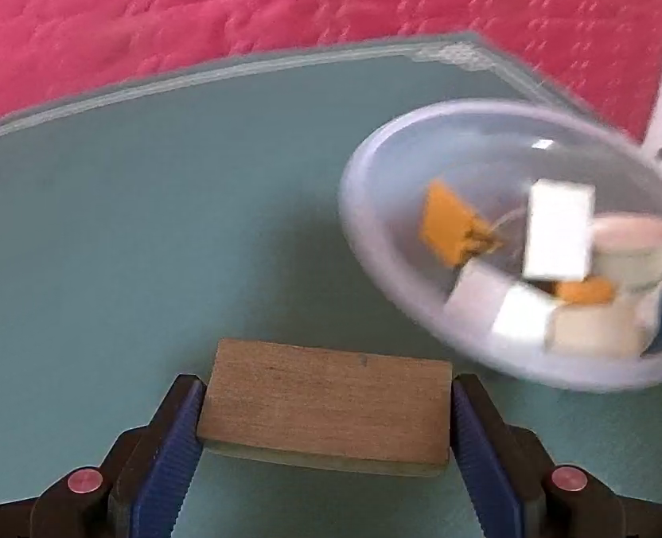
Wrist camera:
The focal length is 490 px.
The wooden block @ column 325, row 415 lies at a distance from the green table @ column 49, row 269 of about 219 mm.
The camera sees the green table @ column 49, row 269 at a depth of 253 mm.
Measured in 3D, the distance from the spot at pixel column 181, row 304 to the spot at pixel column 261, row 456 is 142 mm.
